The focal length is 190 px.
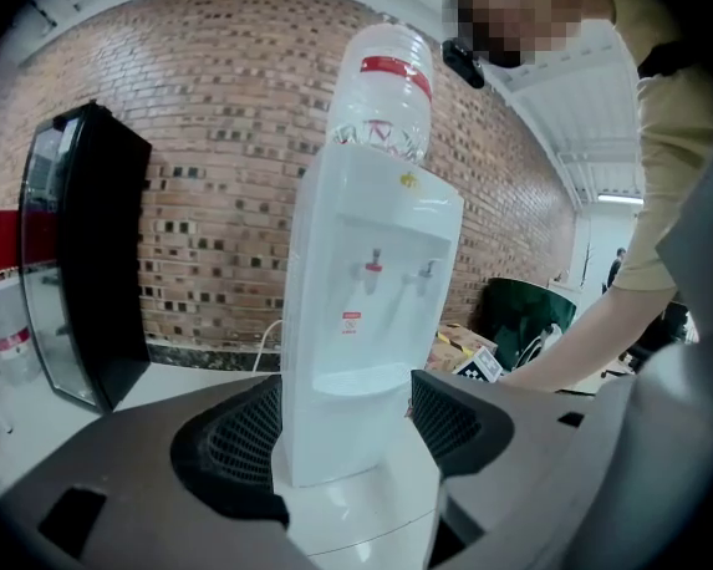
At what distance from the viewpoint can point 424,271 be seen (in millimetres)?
316

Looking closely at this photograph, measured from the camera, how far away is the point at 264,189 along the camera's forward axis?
27.40 inches

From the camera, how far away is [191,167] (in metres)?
0.547

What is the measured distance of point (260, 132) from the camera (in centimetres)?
61.7

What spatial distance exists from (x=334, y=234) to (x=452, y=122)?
4.580 ft

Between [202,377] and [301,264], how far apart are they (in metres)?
0.902

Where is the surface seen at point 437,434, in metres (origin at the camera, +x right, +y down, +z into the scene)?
(0.036, 0.067, 0.068)

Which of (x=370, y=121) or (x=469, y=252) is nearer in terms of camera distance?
(x=370, y=121)

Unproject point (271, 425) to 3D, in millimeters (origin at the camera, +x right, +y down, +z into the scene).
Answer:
(-41, 69, 75)

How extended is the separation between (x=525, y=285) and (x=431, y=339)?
1.051 m

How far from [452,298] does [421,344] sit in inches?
40.79

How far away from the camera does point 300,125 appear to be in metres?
0.667

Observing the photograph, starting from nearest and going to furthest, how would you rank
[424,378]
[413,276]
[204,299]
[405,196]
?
[424,378] < [405,196] < [413,276] < [204,299]

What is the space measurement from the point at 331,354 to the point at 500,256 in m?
1.762

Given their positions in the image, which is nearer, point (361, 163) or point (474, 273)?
point (361, 163)

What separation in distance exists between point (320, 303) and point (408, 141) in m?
0.366

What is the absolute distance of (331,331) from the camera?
317 mm

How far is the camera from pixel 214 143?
55.8 cm

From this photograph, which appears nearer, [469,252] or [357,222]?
[357,222]

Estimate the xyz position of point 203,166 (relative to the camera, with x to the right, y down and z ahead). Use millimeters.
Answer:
(-636, -496, 568)

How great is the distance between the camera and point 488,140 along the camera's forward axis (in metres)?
1.093

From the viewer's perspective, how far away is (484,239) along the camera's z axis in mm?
1285

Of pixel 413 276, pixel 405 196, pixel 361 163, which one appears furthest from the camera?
pixel 413 276
